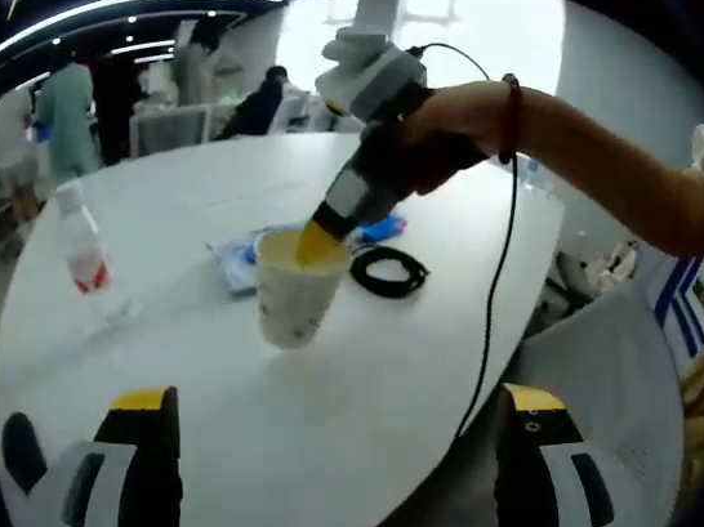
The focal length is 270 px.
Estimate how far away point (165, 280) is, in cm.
32.3
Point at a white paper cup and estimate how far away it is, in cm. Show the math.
Position in the image: (294, 294)
Edges: (257, 276), (329, 303)
Apparent span = √((329 - 257)² + (303 - 276)²) = 77 px
Actual span ≈ 5.7 cm
Distance from the camera = focal length · actual span / apparent span = 270 · 5.7 / 77 = 20.0 cm
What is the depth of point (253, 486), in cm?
16.1
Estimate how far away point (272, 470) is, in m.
0.175
